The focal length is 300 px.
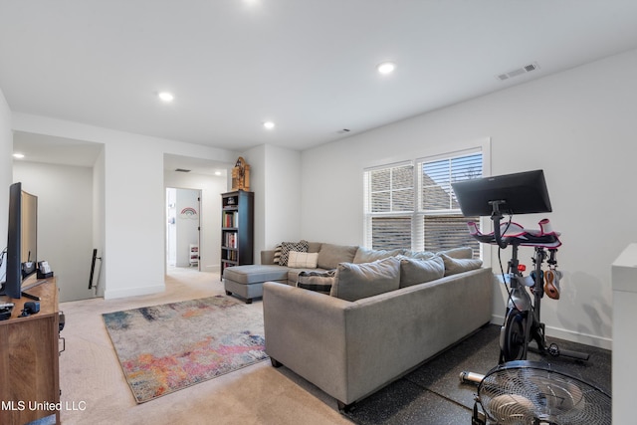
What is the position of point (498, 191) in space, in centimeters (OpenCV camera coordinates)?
(110, -13, 181)

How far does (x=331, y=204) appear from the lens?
5.16 meters

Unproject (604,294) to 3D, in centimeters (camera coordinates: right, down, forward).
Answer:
(248, 71, 258)

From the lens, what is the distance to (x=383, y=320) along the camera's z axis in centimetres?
186

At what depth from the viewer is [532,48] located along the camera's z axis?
245 centimetres

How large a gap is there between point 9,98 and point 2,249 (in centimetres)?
168

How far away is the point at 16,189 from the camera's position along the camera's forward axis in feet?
6.43

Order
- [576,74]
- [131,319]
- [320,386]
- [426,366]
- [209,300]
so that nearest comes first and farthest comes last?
[320,386] → [426,366] → [576,74] → [131,319] → [209,300]

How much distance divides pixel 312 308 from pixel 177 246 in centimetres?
739

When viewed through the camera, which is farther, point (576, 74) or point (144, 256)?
point (144, 256)

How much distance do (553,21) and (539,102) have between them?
102cm

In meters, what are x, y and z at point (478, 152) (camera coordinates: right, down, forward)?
(1.84, -0.69, 3.42)

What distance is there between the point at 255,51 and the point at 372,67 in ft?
3.46

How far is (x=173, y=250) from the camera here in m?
8.48

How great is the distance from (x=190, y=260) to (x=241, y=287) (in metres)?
4.64

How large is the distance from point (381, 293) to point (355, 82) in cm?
212

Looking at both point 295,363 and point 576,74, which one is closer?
point 295,363

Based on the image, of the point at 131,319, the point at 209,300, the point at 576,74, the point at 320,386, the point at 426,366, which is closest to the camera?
the point at 320,386

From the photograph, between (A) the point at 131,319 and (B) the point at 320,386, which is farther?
(A) the point at 131,319

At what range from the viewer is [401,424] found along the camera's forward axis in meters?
1.64

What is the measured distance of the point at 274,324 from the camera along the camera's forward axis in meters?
2.23

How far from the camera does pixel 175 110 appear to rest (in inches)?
147

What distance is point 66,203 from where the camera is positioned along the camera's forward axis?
6188 millimetres
